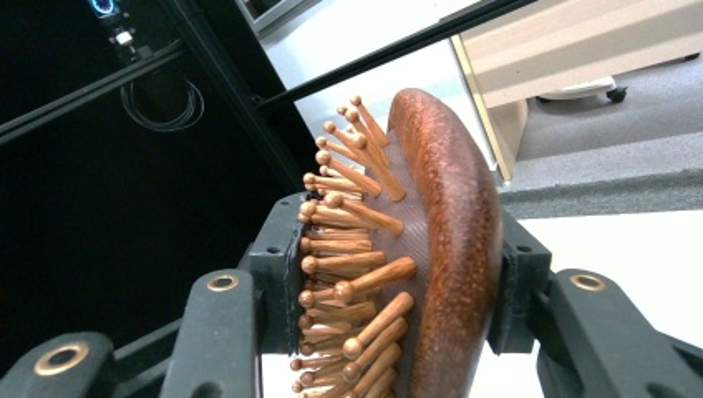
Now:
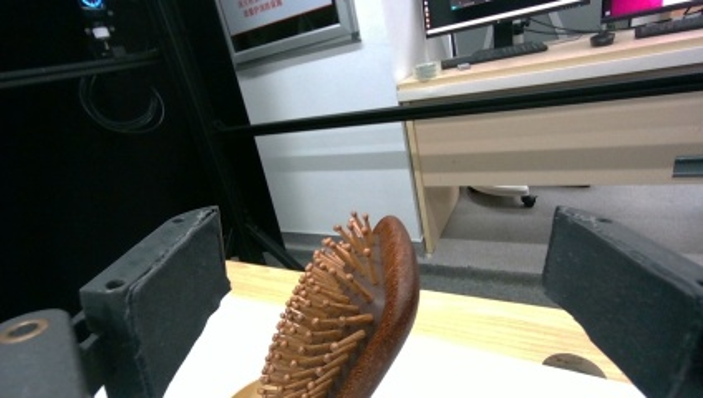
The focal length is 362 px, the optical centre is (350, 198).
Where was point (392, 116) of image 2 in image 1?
[437, 35]
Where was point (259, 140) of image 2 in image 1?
[300, 105]
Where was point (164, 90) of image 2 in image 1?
[198, 79]
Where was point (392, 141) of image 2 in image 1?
[441, 67]
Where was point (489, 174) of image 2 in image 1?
[564, 74]
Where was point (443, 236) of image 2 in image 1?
[519, 159]
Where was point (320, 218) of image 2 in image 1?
hidden
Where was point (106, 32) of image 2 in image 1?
[128, 35]
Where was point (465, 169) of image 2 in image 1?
[532, 77]
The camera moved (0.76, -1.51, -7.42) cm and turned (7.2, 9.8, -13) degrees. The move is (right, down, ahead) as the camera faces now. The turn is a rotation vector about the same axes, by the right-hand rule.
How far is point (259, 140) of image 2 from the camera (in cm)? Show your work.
Match in image 1: (300, 105)
Lens distortion: small
Corrected for the turn = (300, 105) rotated by (-7.2, -9.8, 13) degrees = (255, 134)
Disparity in y = 134 - 140 = -6 px, too small to triangulate
Depth ≈ 168.4 cm
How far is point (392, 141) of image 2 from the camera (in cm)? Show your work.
Match in image 1: (441, 67)
Lens distortion: small
Corrected for the turn = (441, 67) rotated by (-7.2, -9.8, 13) degrees = (396, 135)
Disparity in y = 135 - 141 = -6 px, too small to triangulate
Depth ≈ 140.0 cm
